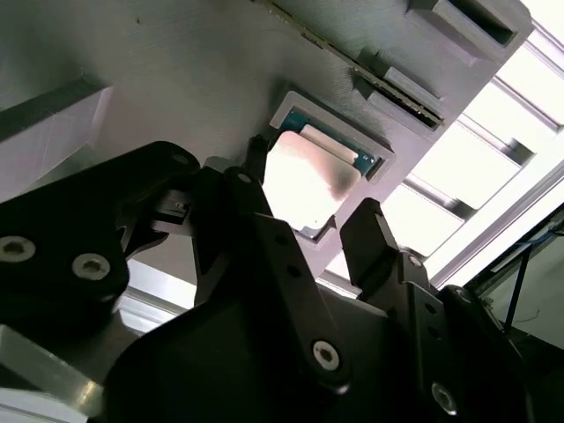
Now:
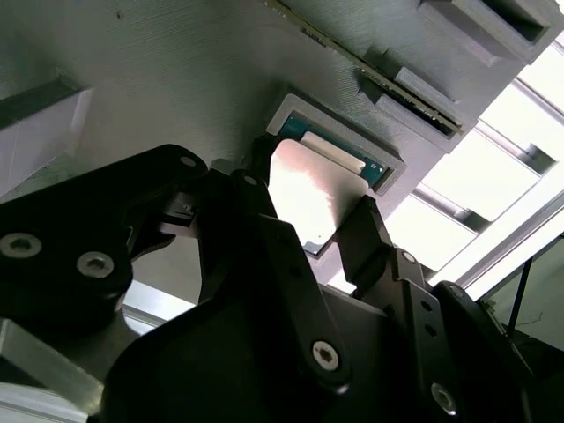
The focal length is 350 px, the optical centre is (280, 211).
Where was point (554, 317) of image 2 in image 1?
[552, 314]
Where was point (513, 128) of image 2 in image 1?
[494, 122]
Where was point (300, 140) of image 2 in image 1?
[299, 132]
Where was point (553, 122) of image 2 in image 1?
[531, 117]
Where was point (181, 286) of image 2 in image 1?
[186, 269]
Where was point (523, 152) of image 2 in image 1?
[505, 146]
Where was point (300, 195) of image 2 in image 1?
[300, 183]
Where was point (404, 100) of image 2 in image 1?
[393, 97]
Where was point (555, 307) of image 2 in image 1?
[552, 304]
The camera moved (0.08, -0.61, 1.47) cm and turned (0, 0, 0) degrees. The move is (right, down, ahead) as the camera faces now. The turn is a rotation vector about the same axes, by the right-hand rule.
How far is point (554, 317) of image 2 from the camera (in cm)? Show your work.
Match in image 1: (552, 314)
Lens distortion: small
Without the rotation = (552, 314) rotated by (0, 0, 0) degrees = (552, 314)
Disparity in y = 314 - 317 = -3 px, too small to triangulate
Depth by eye ≈ 125.2 cm
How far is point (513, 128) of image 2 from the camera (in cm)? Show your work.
Match in image 1: (494, 122)
Lens distortion: small
Without the rotation = (494, 122) rotated by (0, 0, 0) degrees = (494, 122)
Disparity in x = 494 - 513 = -19 px
Pixels from centre = 494 - 280 = 214 px
Depth = (focal length × move right - pixels from centre × move ahead) / disparity = (350 × 0.08 - 214 × 1.47) / (-19) = (28 - 314.58) / (-19) = -286.58 / (-19) = 15.1 cm
